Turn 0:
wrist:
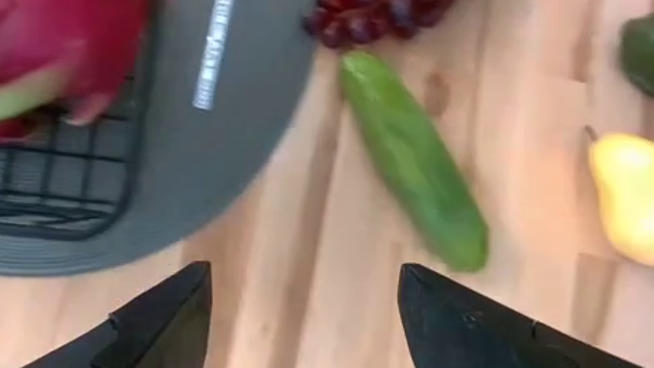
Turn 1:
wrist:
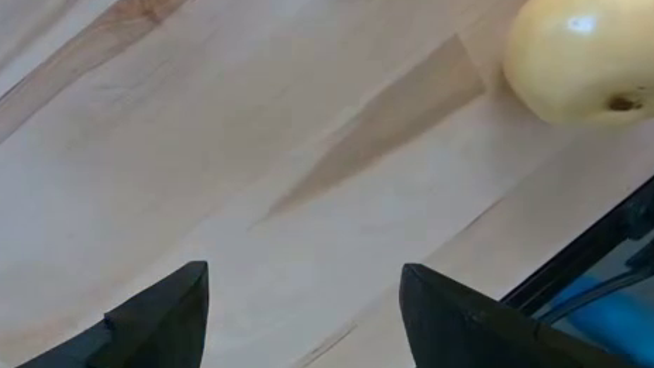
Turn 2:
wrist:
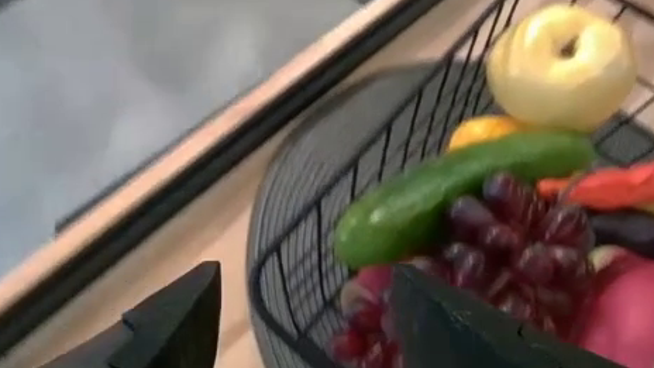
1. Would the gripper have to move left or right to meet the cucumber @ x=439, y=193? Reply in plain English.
Right, no doubt.
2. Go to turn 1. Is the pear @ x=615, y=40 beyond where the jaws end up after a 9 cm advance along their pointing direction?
no
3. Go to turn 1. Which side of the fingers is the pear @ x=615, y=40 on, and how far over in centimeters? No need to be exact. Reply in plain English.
Should be 10 cm right.
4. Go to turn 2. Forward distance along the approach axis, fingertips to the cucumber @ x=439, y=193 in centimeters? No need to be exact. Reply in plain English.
The cucumber @ x=439, y=193: 12 cm.
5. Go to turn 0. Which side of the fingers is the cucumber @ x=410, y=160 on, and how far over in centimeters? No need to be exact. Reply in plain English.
My estimate is 7 cm right.
